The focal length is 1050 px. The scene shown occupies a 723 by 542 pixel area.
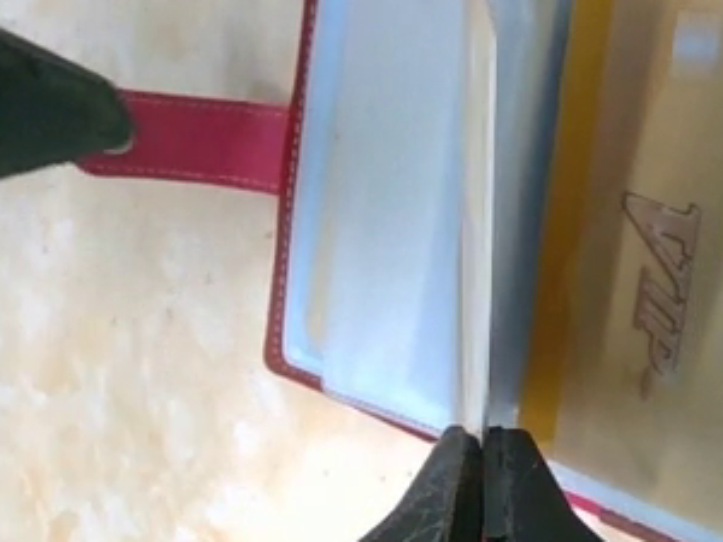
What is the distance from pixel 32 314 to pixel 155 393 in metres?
0.078

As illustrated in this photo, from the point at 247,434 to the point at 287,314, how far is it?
0.146 feet

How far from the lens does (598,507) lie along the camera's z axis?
7.01 inches

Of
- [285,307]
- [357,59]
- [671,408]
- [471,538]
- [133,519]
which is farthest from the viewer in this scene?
[133,519]

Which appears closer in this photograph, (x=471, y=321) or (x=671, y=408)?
(x=671, y=408)

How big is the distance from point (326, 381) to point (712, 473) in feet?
0.325

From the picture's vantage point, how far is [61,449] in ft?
1.147

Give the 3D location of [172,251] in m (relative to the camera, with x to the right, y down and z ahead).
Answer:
(-0.050, -0.005, 0.295)

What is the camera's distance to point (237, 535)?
0.909ft

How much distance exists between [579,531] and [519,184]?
3.69 inches

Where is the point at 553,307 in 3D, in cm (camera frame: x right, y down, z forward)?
(3.4, 0.6, 18.2)

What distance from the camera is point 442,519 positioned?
0.103 meters

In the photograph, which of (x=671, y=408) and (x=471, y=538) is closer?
(x=471, y=538)

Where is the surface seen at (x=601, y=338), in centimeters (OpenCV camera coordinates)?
(4.1, 1.1, 17.4)

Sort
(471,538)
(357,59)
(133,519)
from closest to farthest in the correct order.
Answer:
(471,538) < (357,59) < (133,519)

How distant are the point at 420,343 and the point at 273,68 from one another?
3.40 inches

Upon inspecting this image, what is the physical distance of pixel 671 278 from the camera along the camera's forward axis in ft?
0.534

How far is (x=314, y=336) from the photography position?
0.236 meters

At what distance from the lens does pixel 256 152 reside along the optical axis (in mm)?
255

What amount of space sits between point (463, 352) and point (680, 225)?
51 mm

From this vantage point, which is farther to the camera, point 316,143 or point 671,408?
point 316,143

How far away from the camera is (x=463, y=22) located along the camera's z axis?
194mm

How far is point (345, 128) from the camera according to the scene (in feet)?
0.740
